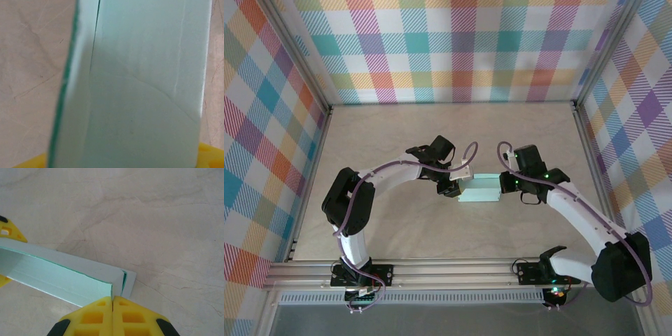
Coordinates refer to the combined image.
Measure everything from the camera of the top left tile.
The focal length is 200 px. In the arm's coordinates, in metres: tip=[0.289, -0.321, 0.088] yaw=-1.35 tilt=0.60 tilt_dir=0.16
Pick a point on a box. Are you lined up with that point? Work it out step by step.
Box: at (147, 56)
Spot straight below the gripper: (136, 151)
Error right in the image ~ 0.002 m
Error up in the image ~ 0.038 m
Image right, in the arm's axes = (cos(yaw), sin(yaw)) = (cos(-1.35), sin(-1.35)) = (0.219, -0.976)
Image up, in the arm's axes = (-sin(yaw), cos(yaw)) = (0.976, 0.219)
Move = error right * image right + error up * image up = 0.002 * (0.219, -0.976) + 0.038 * (0.976, 0.219) = (0.038, 0.006) m
Target = tip + move = (0.289, -0.321) + (0.038, 0.006) = (0.327, -0.315) m
Distance to move = sqrt(0.038**2 + 0.006**2) = 0.038 m
Lined up (within 0.02 m)? 0.038 >= 0.02, so no
